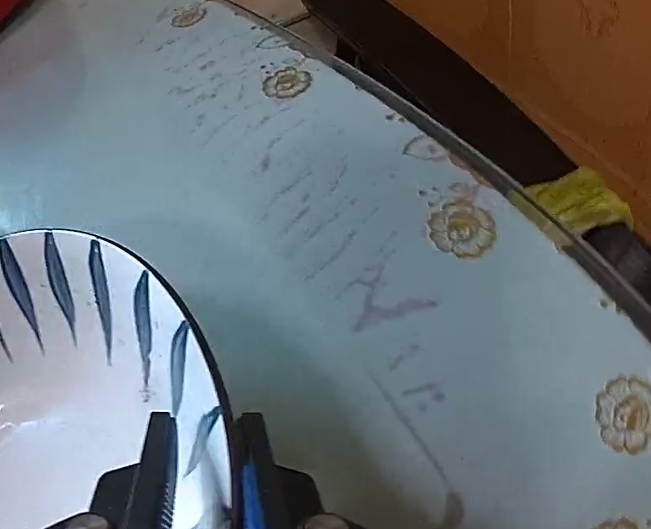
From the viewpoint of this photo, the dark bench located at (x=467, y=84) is 74 cm away.
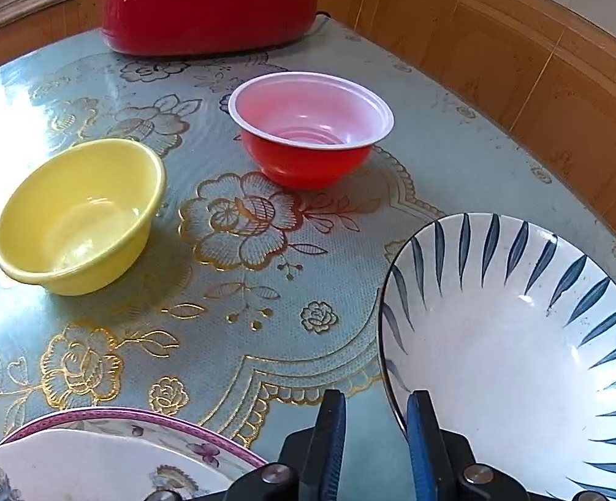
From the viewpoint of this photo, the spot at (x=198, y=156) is 30 cm away.
